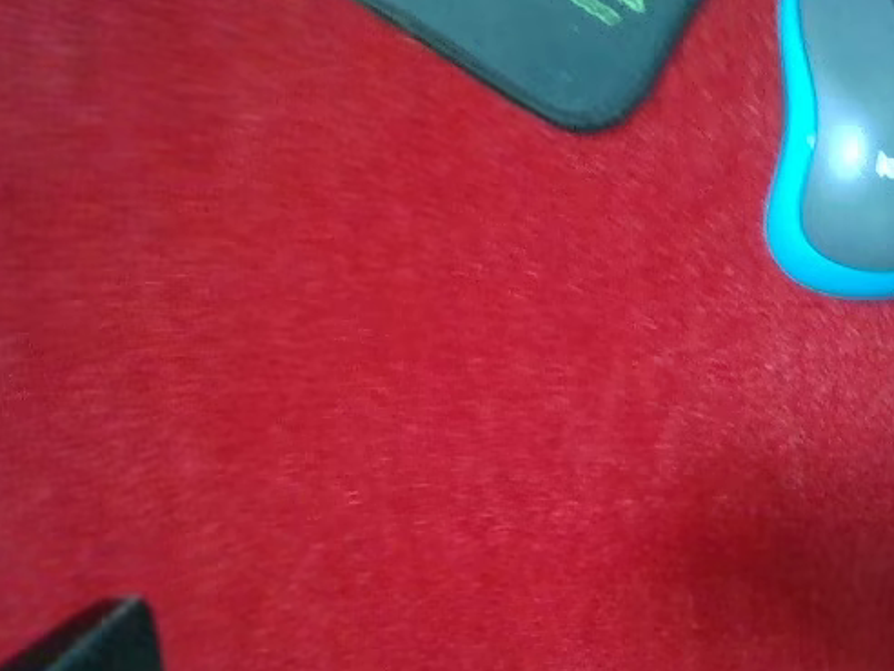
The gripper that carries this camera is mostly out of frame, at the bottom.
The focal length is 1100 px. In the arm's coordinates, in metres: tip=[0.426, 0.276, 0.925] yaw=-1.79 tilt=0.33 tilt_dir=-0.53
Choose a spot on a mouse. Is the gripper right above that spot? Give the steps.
Mouse: pixel (891, 33)
Where the gripper would land: (519, 438)
Offset right in the picture: about 0.090 m
Offset up in the picture: about 0.103 m
Picture right, in the arm's axes = (cos(yaw), sin(yaw)) = (cos(-1.79), sin(-1.79)) = (-0.217, -0.976)
Picture up, in the arm's axes = (-sin(yaw), cos(yaw)) = (0.976, -0.217)
Move = offset right * picture right + offset up * picture up = 0.090 * (-0.217, -0.976) + 0.103 * (0.976, -0.217) = (0.081, -0.110) m
Target = tip + move = (0.426, 0.276) + (0.081, -0.110) = (0.507, 0.166) m
Distance to move = sqrt(0.081^2 + (-0.110)^2) = 0.137 m
Lined up (within 0.02 m)? 0.137 >= 0.02, so no
